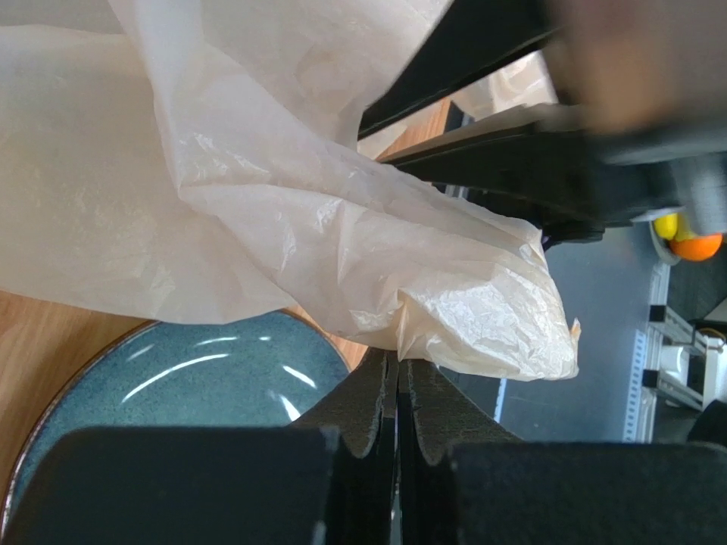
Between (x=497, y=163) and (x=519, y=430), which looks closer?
(x=497, y=163)

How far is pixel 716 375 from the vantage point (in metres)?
0.895

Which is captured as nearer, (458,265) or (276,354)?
(458,265)

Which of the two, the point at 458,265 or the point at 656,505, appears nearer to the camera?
the point at 656,505

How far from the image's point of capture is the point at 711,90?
7.6 cm

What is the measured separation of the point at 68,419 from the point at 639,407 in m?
0.775

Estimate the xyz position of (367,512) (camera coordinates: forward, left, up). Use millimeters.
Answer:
(54, -1, -26)

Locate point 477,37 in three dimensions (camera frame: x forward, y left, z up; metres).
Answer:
(0.120, -0.028, 0.058)

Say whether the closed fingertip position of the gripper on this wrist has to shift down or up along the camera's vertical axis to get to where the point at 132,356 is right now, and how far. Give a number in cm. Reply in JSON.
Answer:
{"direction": "down", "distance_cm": 2.4}

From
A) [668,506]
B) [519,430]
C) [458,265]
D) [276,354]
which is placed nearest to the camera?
[668,506]

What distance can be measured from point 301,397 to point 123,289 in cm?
13.5

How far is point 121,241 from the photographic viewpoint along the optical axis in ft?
0.860

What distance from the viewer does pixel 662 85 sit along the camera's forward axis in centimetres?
8.1

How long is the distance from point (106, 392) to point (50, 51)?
0.549 ft

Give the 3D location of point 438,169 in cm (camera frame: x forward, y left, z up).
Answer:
(15.6, -2.4, 3.3)

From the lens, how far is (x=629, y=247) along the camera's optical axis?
72.6 cm

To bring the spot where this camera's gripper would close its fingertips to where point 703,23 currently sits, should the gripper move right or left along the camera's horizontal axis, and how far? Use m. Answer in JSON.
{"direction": "right", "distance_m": 0.043}

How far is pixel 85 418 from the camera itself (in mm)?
254

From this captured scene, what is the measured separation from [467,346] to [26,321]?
24.0 centimetres

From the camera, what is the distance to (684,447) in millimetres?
31

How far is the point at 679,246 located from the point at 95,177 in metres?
0.822

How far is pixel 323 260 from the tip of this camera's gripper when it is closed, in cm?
4.0

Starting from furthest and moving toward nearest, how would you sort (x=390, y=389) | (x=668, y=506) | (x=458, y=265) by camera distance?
(x=458, y=265)
(x=390, y=389)
(x=668, y=506)

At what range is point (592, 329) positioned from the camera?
0.644 m

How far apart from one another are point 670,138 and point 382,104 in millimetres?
94

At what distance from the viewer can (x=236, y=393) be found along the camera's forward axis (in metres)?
0.315

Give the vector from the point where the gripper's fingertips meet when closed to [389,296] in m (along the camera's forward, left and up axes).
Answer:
(-0.032, 0.004, 0.015)
